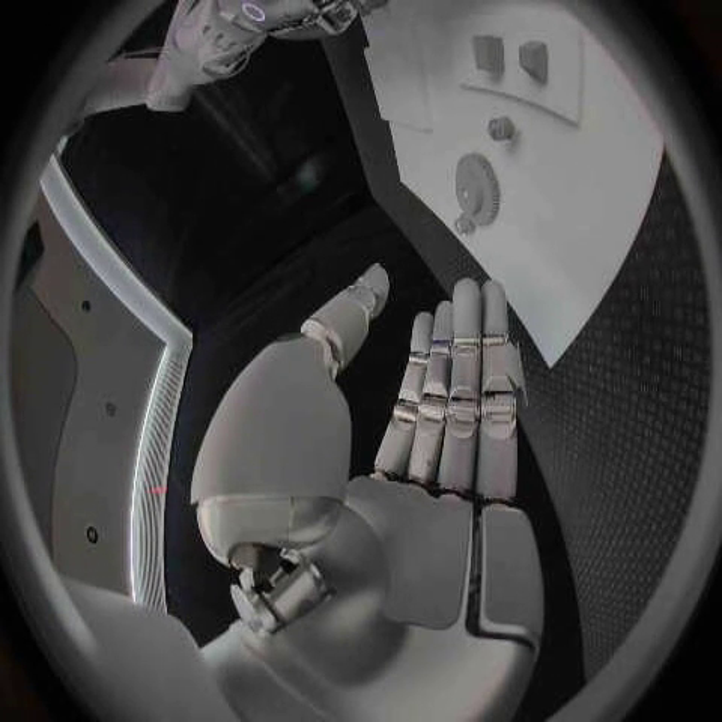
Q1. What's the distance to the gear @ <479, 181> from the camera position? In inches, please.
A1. 5.3 inches.

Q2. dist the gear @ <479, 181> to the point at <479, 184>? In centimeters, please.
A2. 0.2 centimeters.

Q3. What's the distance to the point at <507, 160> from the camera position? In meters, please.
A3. 0.103 meters.

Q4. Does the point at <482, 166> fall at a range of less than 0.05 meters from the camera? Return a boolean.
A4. False

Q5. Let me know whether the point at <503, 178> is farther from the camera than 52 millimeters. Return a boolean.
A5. True

